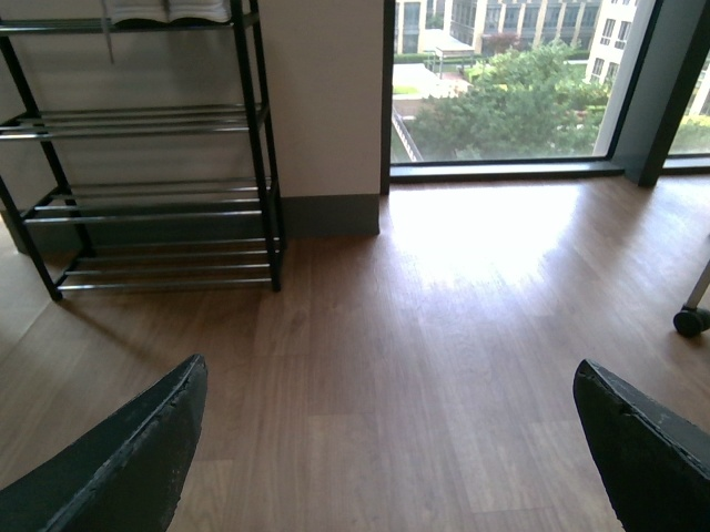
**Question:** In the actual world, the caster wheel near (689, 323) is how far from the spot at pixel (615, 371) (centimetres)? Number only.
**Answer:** 22.4

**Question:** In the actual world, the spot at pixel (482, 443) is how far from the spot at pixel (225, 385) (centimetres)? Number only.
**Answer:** 42.6

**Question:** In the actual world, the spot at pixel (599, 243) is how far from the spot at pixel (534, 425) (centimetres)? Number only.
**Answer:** 67.2

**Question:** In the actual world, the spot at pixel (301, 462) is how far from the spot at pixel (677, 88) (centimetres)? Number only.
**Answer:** 143.1

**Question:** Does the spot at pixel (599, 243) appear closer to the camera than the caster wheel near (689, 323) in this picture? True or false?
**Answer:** false

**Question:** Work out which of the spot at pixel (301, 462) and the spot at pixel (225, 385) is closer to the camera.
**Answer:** spot at pixel (301, 462)

